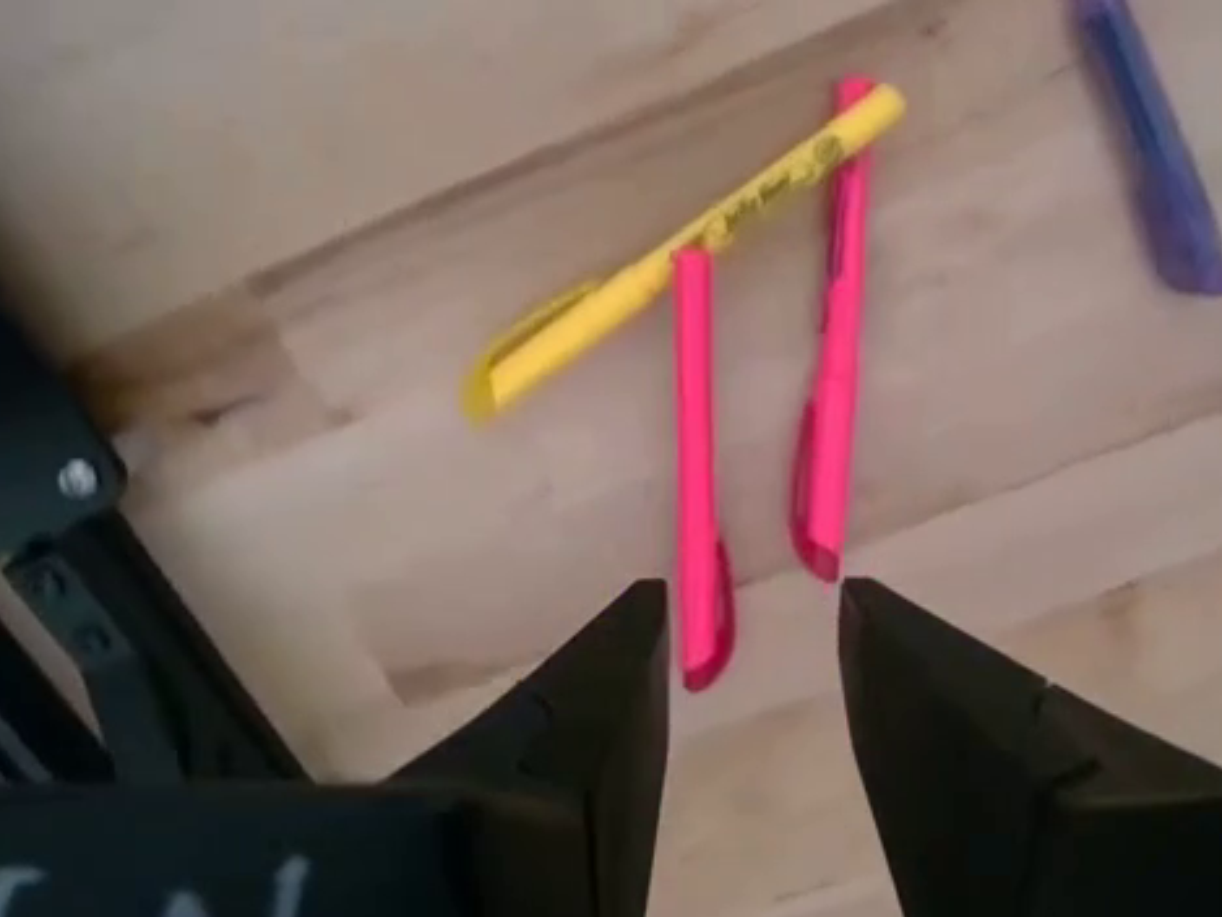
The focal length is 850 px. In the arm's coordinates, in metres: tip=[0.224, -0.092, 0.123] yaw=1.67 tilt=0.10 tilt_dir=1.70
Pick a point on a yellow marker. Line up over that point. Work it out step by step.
Yellow marker: pixel (569, 324)
Where the gripper would land: (677, 394)
Error right in the image ≈ -0.027 m
Error up in the image ≈ 0.018 m
Image right, in the arm's axes = (cos(yaw), sin(yaw)) = (cos(1.67), sin(1.67)) = (-0.099, 0.995)
Image up, in the arm's axes = (-sin(yaw), cos(yaw)) = (-0.995, -0.099)
Move = error right · image right + error up · image up = -0.027 · (-0.099, 0.995) + 0.018 · (-0.995, -0.099) = (-0.015, -0.029) m
Goal = tip + move = (0.224, -0.092) + (-0.015, -0.029) = (0.209, -0.121) m
Distance to move = √((-0.015)² + (-0.029)²) = 0.033 m
Lined up to begin with (within 0.02 m)? 0.033 ≥ 0.02, so no
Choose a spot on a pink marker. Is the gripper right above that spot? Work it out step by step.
Pink marker: pixel (704, 558)
Where the gripper would land: (677, 394)
Error right in the image ≈ 0.008 m
Error up in the image ≈ -0.050 m
Image right, in the arm's axes = (cos(yaw), sin(yaw)) = (cos(1.67), sin(1.67)) = (-0.099, 0.995)
Image up, in the arm's axes = (-sin(yaw), cos(yaw)) = (-0.995, -0.099)
Move = error right · image right + error up · image up = 0.008 · (-0.099, 0.995) + (-0.050) · (-0.995, -0.099) = (0.049, 0.013) m
Goal = tip + move = (0.224, -0.092) + (0.049, 0.013) = (0.273, -0.079) m
Distance to move = √(0.049² + 0.013²) = 0.051 m
Lined up (within 0.02 m)? 0.051 ≥ 0.02, so no
